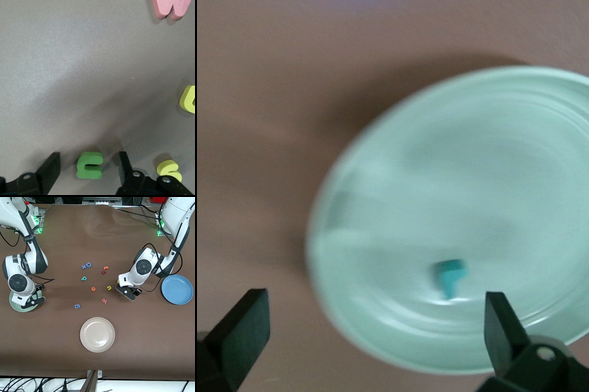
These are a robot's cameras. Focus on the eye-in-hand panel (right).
Input: Report the horizontal and vertical correction that brings the gripper in line with the green plate at column 554, row 165. (Unit: meters) No need to be exact. Return JSON. Positive means left and down.
Output: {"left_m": -0.09, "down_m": -0.05}
Input: gripper pushed 0.03 meters where it points... still short of the green plate at column 554, row 165? Return JSON.
Output: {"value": true}
